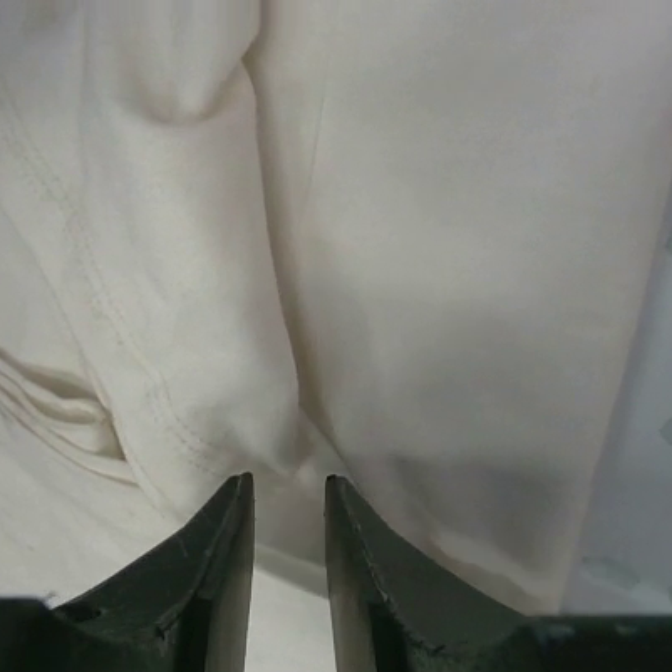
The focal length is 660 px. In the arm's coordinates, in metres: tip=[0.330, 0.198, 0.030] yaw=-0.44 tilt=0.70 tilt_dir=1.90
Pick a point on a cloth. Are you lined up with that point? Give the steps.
Cloth: at (185, 243)
Where the gripper would land if lowered straight down: (299, 482)
Error right in the image ≈ -0.017 m
Error up in the image ≈ 0.055 m
Image right, in the arm's axes = (cos(yaw), sin(yaw)) = (cos(-0.44), sin(-0.44)) = (0.905, -0.426)
Image up, in the arm's axes = (-sin(yaw), cos(yaw)) = (0.426, 0.905)
Move = error right · image right + error up · image up = -0.017 · (0.905, -0.426) + 0.055 · (0.426, 0.905) = (0.008, 0.057) m
Target = tip + move = (0.330, 0.198) + (0.008, 0.057) = (0.338, 0.255) m
Length of the move = √(0.008² + 0.057²) = 0.058 m
Lined up (within 0.02 m)? 0.058 ≥ 0.02, so no
